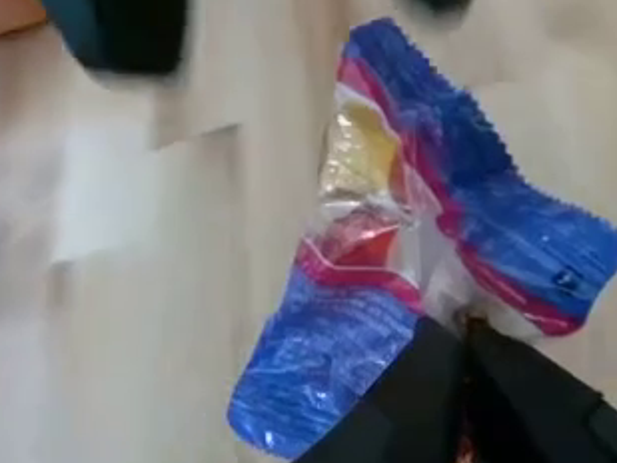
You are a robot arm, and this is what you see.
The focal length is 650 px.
Between the purple candy @ (x=428, y=274) and the point at (x=296, y=46), what's the distance, in cm? Reply in plain English.
From the purple candy @ (x=428, y=274) to the point at (x=296, y=46) it is 20.8 cm.
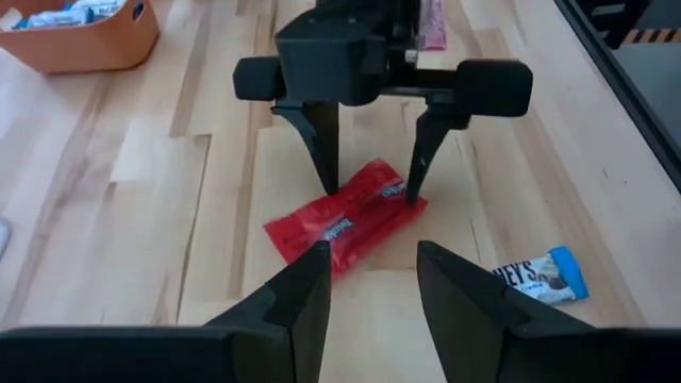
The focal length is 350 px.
Between the point at (x=476, y=51) and the red candy @ (x=346, y=217), what's the distance, in cm? Reply in plain English.
From the point at (x=476, y=51) to the red candy @ (x=346, y=217) it is 22.6 cm.
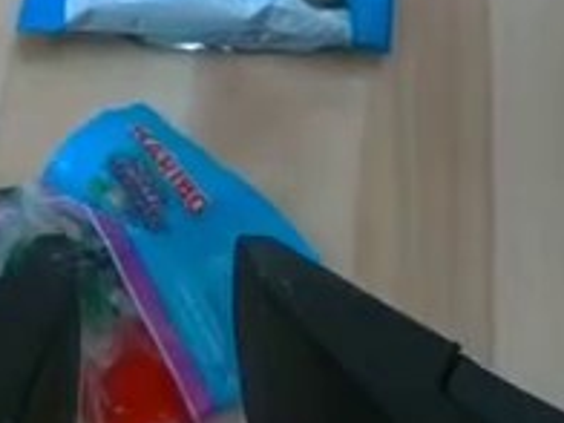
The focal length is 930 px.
Between the blue packet @ (x=159, y=208) and the point at (x=340, y=21), what's the distance, in cm? Reply in plain English.
From the blue packet @ (x=159, y=208) to the point at (x=340, y=21) it is 6.8 cm.
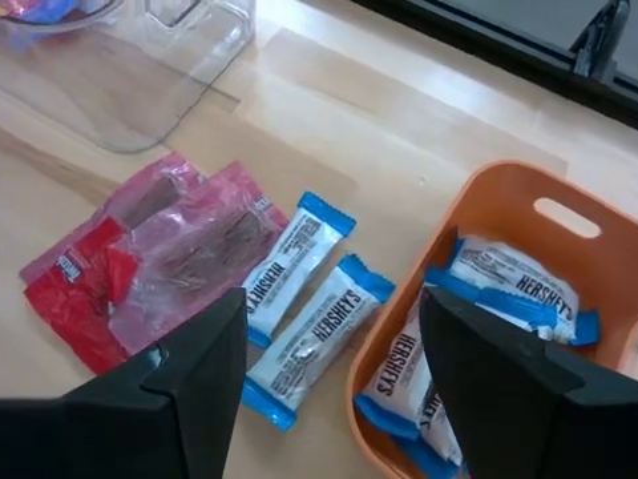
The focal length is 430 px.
Between the orange bowl @ (x=606, y=260) and the point at (x=168, y=157), what's the distance, in cm? Reply in plain English.
From the orange bowl @ (x=606, y=260) to the point at (x=168, y=157) it is 24.9 cm.
